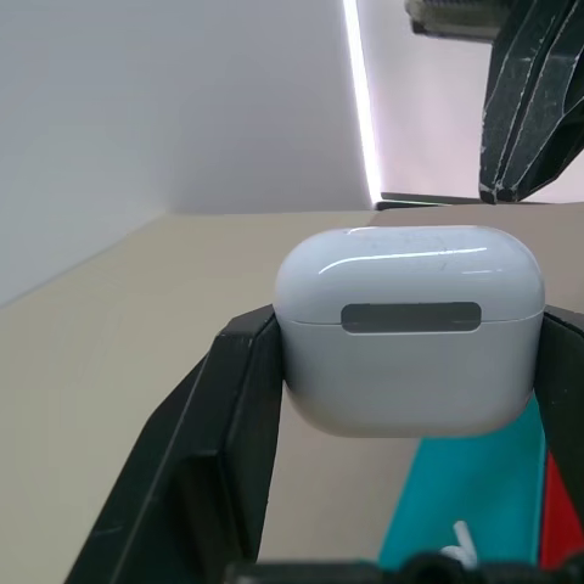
<question>Let me know whether the white case seen at (409, 325) exceeds 2cm in width.</question>
<answer>Yes.</answer>
